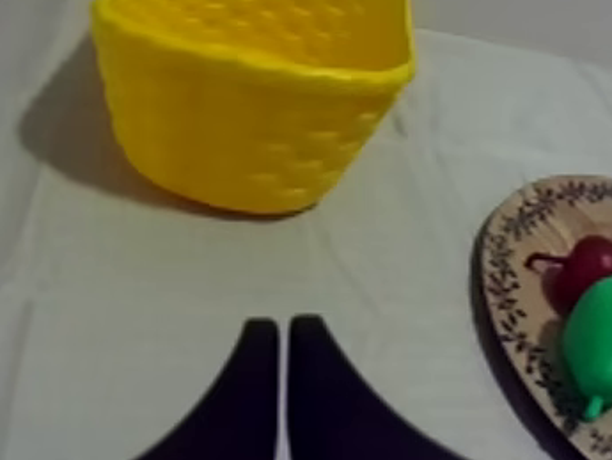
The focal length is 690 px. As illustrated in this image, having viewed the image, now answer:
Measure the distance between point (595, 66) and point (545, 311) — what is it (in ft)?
1.54

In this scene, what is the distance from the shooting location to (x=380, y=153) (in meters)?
0.52

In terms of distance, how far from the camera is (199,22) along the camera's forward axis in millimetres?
547

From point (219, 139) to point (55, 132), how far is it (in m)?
0.14

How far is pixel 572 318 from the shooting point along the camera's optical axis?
0.38 metres

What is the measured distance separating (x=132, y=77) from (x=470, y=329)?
244 mm

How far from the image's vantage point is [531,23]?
0.72 meters

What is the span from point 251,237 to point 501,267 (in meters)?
0.16

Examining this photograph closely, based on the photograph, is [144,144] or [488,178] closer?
[144,144]

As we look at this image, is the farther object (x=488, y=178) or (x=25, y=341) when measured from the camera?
(x=488, y=178)

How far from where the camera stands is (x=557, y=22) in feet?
2.36

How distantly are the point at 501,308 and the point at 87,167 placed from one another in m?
0.27

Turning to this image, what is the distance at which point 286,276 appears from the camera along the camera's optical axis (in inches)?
15.71

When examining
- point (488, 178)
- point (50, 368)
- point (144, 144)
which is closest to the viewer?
point (50, 368)

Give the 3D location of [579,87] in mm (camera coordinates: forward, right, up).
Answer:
(706, 304, 154)

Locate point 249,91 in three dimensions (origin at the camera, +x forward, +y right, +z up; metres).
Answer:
(0.351, -0.029, 0.072)

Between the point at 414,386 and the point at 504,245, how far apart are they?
13.9 centimetres

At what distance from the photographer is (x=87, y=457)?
28.3 cm

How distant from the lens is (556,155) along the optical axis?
0.58 metres

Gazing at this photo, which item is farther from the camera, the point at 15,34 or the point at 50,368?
the point at 15,34

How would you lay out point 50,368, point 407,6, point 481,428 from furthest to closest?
point 407,6 → point 481,428 → point 50,368

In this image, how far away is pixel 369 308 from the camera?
1.300ft

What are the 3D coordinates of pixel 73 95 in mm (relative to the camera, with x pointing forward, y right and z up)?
(482, -172, 100)
